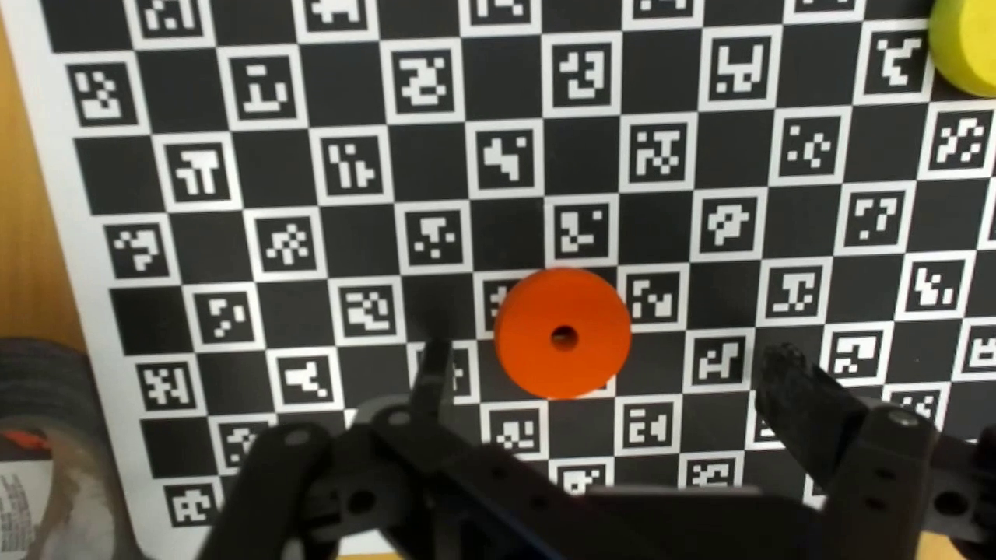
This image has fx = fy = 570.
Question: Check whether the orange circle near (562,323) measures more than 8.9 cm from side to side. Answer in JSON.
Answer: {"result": false}

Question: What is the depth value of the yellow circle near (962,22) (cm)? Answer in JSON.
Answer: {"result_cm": 13.2}

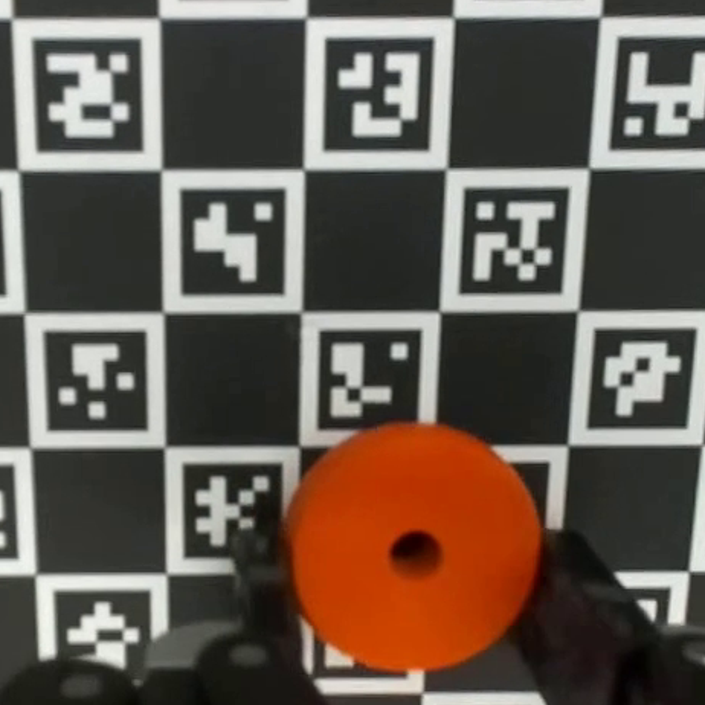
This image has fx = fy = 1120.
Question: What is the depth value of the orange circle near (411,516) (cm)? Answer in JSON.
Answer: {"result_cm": 15.7}

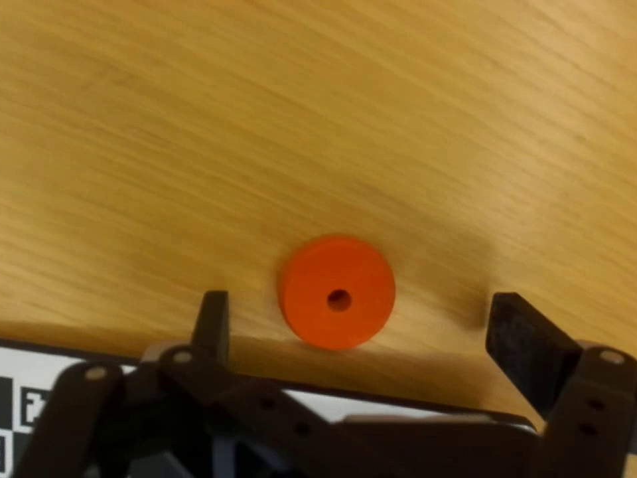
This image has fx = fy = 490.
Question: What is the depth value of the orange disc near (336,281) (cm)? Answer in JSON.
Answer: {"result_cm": 14.6}

